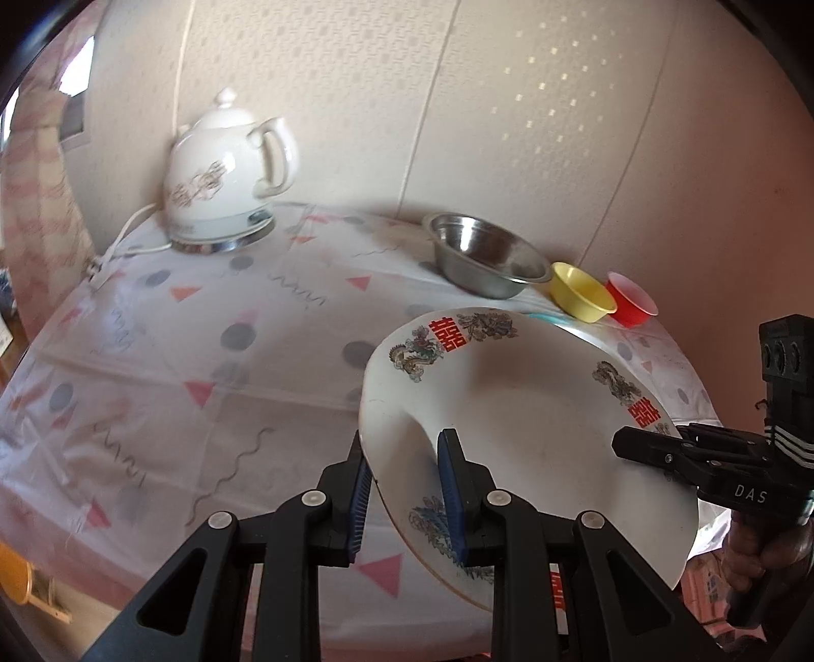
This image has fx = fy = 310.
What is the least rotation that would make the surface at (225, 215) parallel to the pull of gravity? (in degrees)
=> 2 degrees.
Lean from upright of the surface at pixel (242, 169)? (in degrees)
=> 13 degrees.
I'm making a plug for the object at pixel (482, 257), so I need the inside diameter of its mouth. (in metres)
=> 0.156 meters.
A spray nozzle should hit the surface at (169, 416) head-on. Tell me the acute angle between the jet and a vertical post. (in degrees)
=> 0 degrees.
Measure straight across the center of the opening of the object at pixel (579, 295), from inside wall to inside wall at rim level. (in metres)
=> 0.104 meters.
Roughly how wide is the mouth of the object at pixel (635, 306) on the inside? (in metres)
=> 0.102 meters.
